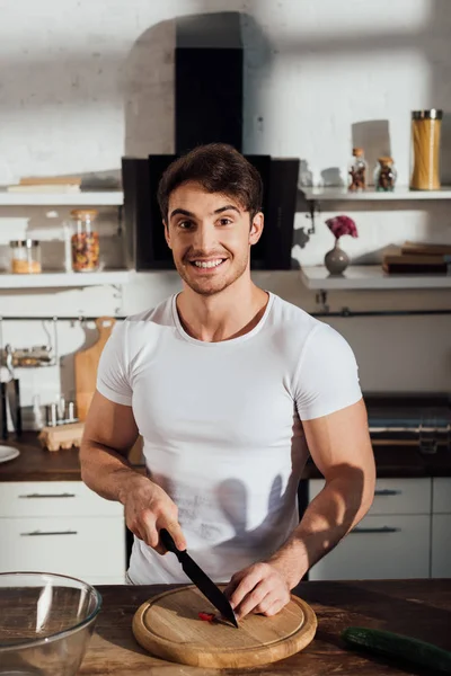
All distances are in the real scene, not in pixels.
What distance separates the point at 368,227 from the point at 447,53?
76 centimetres

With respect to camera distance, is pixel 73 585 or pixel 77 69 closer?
pixel 73 585

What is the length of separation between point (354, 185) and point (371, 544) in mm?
1384

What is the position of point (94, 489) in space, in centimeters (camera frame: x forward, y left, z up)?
(229, 30, -35)

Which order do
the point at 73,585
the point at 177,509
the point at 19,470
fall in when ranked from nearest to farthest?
the point at 73,585 → the point at 177,509 → the point at 19,470

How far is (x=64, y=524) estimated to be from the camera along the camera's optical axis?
3.62 m

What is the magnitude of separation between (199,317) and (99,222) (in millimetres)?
1972

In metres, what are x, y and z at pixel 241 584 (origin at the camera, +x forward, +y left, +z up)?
(1.84, -0.03, -0.45)

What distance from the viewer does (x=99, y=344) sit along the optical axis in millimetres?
4121

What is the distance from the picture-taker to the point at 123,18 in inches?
157

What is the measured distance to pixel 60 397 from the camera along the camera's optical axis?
4.21 metres

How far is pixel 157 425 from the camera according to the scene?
2.24 meters

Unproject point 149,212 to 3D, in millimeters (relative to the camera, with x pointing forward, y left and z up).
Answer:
(3916, 297, 491)

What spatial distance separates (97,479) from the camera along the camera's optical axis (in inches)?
89.6

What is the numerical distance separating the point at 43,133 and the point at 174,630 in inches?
107

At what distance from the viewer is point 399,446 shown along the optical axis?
12.6 ft

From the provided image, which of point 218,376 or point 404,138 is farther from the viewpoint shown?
point 404,138

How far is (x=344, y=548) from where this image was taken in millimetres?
3633

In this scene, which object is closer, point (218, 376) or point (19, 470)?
point (218, 376)

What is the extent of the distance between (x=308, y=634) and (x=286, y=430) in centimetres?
55

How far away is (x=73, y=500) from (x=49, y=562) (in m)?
0.24

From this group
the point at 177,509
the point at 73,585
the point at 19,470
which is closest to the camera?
the point at 73,585

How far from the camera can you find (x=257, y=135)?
4074 millimetres
